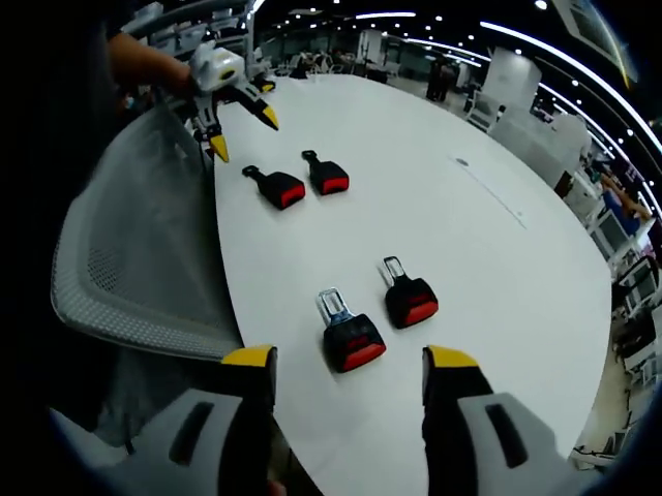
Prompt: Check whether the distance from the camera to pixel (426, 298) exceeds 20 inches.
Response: No.

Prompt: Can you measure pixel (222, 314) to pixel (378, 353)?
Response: They're about 6.9 inches apart.

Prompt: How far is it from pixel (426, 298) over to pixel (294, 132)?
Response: Around 20.0 inches, point to point.

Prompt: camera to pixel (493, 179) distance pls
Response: 19.6 inches or so.

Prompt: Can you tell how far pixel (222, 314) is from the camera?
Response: Pixel (222, 314) sits about 8.8 inches away.

